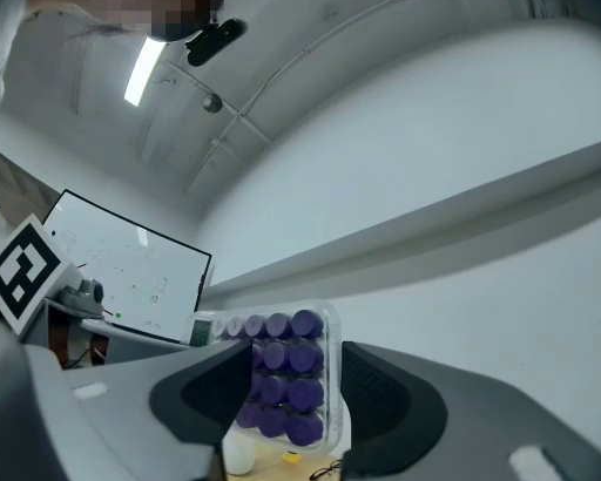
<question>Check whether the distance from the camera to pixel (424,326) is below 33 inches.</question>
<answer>yes</answer>
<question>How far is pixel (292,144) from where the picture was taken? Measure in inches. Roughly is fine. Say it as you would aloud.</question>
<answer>fifty-one inches</answer>
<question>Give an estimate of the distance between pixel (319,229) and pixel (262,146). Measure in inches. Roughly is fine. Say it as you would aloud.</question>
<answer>sixty-four inches</answer>
